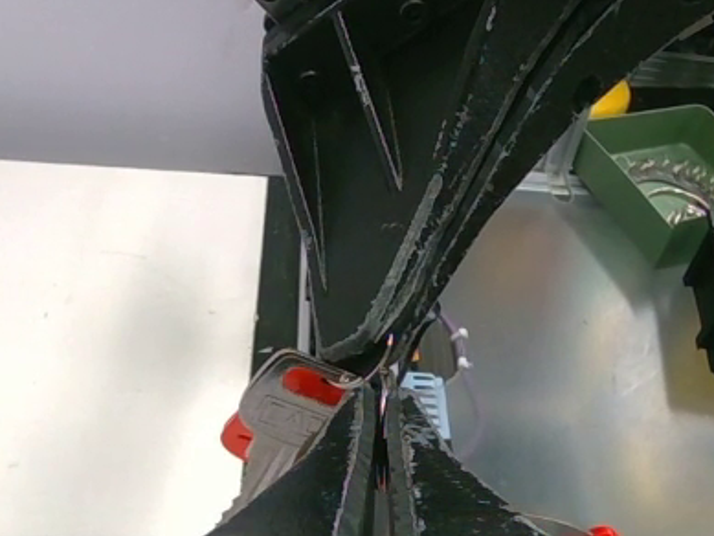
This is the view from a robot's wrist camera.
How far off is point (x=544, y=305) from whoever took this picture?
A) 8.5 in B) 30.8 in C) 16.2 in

B)

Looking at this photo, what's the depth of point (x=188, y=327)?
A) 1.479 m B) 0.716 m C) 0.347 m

B)

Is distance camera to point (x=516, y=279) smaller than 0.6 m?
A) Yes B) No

B)

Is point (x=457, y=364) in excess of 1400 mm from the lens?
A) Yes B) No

B)

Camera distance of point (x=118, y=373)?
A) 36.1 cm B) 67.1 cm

B)

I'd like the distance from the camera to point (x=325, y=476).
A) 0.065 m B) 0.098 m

B)

